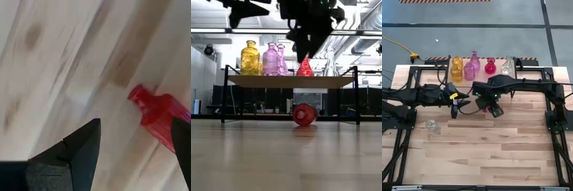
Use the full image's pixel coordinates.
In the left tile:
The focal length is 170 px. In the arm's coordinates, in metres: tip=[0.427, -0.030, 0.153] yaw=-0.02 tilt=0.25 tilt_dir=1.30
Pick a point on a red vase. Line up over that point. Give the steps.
Red vase: at (164, 119)
Going straight down, the gripper lands at: (121, 95)
Gap right in the picture ≈ 0.060 m
Gap up in the picture ≈ -0.032 m
Picture right, in the arm's axes = (cos(yaw), sin(yaw)) = (cos(-0.02), sin(-0.02)) = (1.000, -0.020)
Picture up, in the arm's axes = (-sin(yaw), cos(yaw)) = (0.020, 1.000)
Move = gap right × picture right + gap up × picture up = 0.060 × (1.000, -0.020) + (-0.032) × (0.020, 1.000) = (0.059, -0.033) m
Goal = tip + move = (0.427, -0.030) + (0.059, -0.033) = (0.486, -0.063) m
Distance to move = √(0.059² + (-0.033)²) = 0.068 m
Lined up before moving (within 0.02 m)? 0.068 ≥ 0.02, so no
